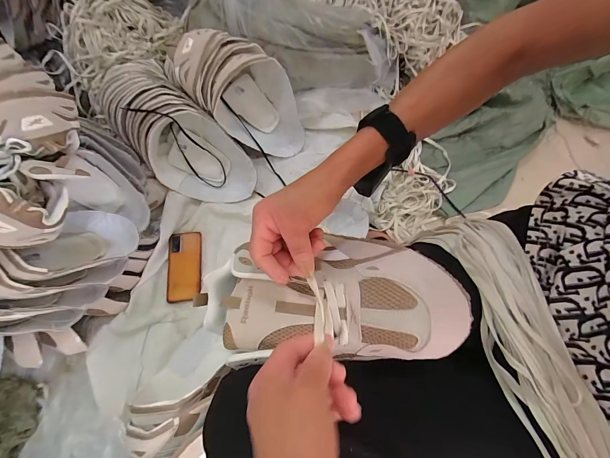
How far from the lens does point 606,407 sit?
24.1 cm

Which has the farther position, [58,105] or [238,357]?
[58,105]

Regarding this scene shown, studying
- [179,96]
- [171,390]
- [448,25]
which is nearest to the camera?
[171,390]

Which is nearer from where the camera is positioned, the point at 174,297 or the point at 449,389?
the point at 449,389

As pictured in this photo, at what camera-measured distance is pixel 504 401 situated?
0.270 meters

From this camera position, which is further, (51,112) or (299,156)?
(299,156)

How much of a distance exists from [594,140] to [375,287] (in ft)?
2.908

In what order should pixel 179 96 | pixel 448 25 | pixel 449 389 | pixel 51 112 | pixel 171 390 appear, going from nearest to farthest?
pixel 449 389 → pixel 51 112 → pixel 171 390 → pixel 179 96 → pixel 448 25

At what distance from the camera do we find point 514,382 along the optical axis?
27.4cm

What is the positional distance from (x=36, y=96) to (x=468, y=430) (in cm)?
70.8

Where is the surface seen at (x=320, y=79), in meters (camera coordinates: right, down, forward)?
(0.041, -0.394, 0.768)

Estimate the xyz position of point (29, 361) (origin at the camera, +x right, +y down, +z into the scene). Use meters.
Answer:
(-0.525, 0.252, 0.557)

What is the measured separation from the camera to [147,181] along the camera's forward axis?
0.686 metres

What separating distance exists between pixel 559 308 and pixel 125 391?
731mm

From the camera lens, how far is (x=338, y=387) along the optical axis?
0.215 metres

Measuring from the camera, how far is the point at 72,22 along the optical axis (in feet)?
2.369

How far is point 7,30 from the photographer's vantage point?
2.537 ft

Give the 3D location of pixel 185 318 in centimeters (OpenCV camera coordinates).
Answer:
(-26.3, 19.7, 64.4)

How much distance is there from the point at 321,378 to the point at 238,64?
2.203 feet

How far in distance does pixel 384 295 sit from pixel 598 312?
0.178m

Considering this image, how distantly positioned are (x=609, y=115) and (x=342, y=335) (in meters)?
0.969

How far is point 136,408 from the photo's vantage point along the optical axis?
0.468 meters

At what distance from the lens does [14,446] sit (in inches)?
21.75
